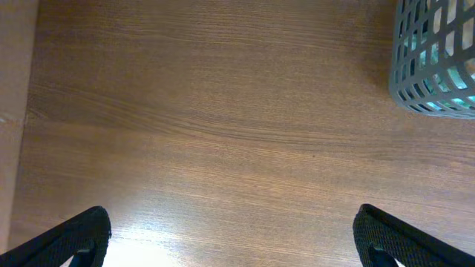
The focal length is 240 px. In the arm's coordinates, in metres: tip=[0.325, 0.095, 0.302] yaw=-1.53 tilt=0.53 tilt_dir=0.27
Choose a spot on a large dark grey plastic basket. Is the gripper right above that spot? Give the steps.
Large dark grey plastic basket: pixel (433, 81)
Where the gripper would land: (262, 165)
Gap right in the picture ≈ 0.180 m
Gap up in the picture ≈ 0.099 m
Picture right, in the arm's axes = (cos(yaw), sin(yaw)) = (cos(-1.53), sin(-1.53)) = (0.041, -0.999)
Picture up, in the arm's axes = (-sin(yaw), cos(yaw)) = (0.999, 0.041)
Move = gap right · picture right + gap up · picture up = 0.180 · (0.041, -0.999) + 0.099 · (0.999, 0.041) = (0.106, -0.176) m
Target = tip + move = (0.325, 0.095) + (0.106, -0.176) = (0.431, -0.081) m
Distance to move = √(0.106² + (-0.176)²) = 0.205 m
Lined up (within 0.02 m)? 0.205 ≥ 0.02, so no
